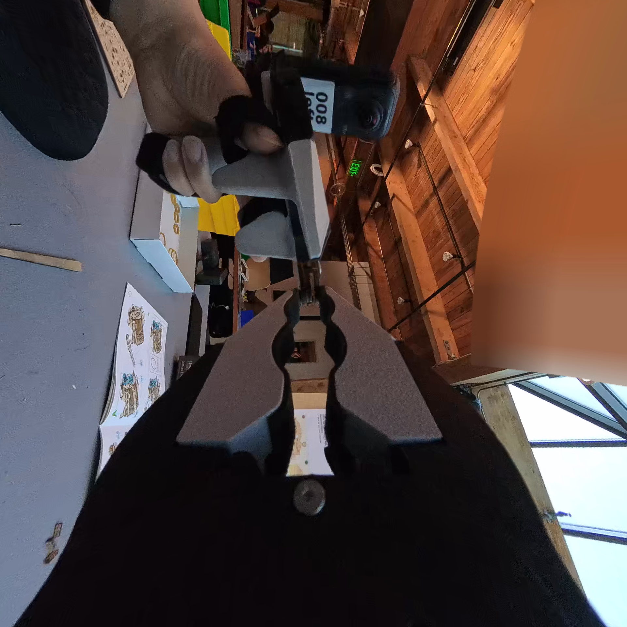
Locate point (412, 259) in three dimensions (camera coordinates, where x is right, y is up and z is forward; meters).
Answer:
(1.505, 0.813, 3.983)

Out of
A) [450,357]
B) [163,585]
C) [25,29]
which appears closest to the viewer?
[163,585]

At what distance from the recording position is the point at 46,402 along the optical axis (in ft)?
0.62

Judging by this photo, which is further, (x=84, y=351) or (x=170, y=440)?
(x=84, y=351)

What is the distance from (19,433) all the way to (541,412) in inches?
175.05

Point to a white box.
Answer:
(162, 238)

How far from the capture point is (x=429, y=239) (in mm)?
4052

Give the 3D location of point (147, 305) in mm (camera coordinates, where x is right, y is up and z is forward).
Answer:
(-224, 10, 354)

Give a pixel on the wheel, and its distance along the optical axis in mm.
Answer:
[307,281], 140 mm

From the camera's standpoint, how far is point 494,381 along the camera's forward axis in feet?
9.33

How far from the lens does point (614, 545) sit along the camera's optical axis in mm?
2586

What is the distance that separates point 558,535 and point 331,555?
4427 millimetres

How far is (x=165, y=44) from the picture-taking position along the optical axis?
17.0 cm

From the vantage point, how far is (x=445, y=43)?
12.075 ft

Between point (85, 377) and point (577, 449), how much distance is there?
4.40 meters

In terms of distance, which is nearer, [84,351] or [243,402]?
[243,402]

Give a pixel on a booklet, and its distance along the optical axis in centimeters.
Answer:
(138,357), 32.5 centimeters

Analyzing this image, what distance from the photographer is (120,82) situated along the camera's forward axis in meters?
0.29

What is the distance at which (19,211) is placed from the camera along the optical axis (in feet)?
0.55

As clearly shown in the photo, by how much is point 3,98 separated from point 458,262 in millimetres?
3965
